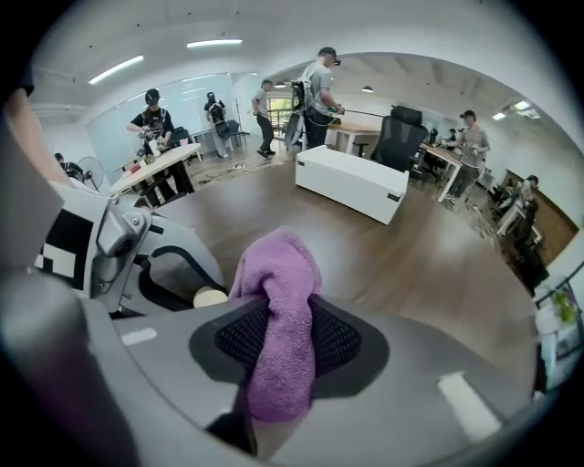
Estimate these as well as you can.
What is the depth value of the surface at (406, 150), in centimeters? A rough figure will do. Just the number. 107
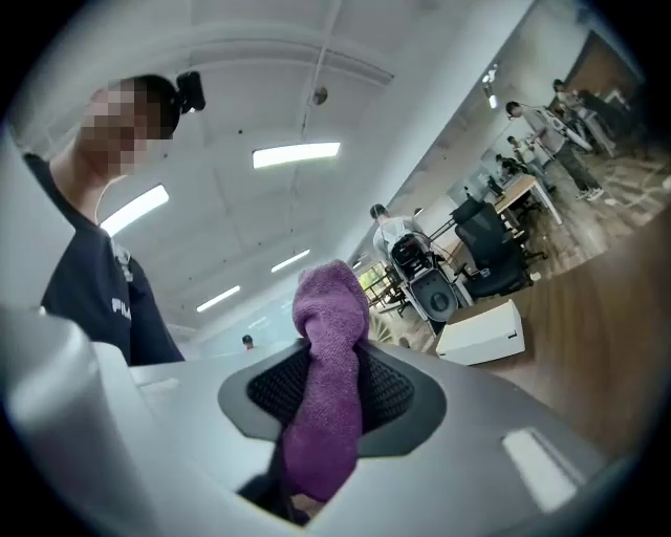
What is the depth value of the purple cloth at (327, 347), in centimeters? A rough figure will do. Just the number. 8
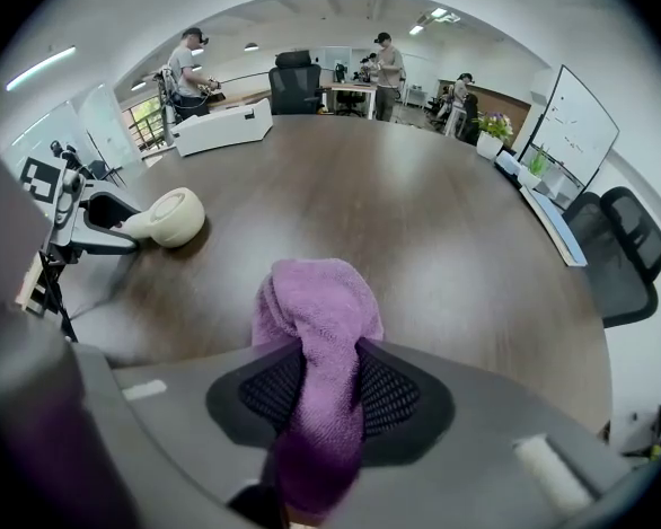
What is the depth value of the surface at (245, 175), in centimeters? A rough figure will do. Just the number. 25
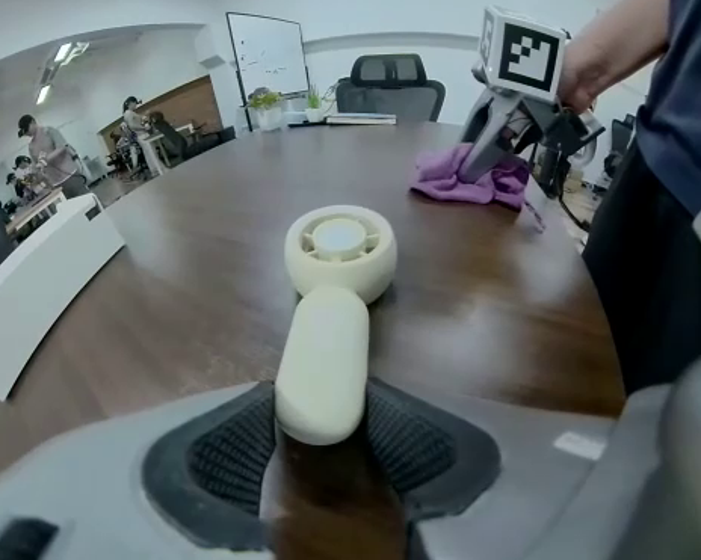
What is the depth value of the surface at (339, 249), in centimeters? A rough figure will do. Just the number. 12
